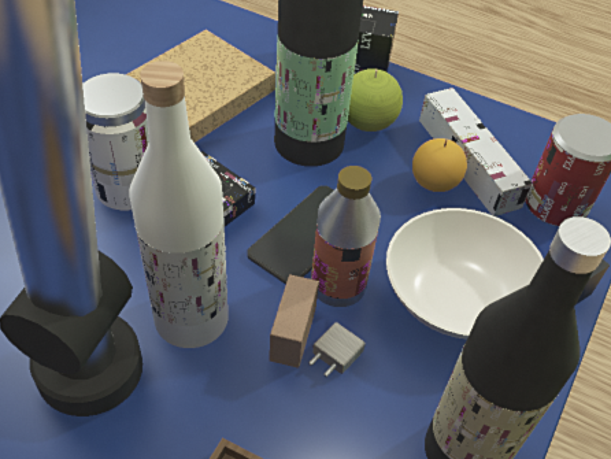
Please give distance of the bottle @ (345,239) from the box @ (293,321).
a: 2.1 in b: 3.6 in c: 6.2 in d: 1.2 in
b
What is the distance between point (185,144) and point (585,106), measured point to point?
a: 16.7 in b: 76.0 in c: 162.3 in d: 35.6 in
b
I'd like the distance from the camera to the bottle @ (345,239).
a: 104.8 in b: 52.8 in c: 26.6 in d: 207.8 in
c
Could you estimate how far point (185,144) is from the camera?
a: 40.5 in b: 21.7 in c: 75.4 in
b
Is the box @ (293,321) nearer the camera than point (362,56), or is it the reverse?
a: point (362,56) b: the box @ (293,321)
b
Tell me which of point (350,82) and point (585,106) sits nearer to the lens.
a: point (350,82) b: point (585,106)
a
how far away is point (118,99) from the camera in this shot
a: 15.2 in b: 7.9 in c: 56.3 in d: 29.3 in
d
